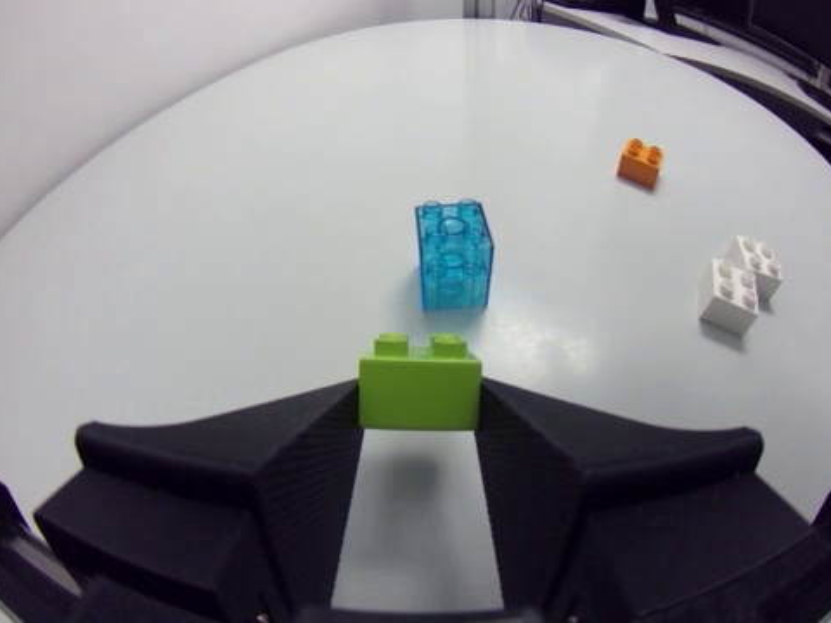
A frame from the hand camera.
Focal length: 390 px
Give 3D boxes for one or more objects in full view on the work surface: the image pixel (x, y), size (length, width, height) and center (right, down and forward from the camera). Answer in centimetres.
transparent blue toy brick: [456, 244]; [3.1, 3.0, 3.9]; [1.7, -2.2, 17.9] cm

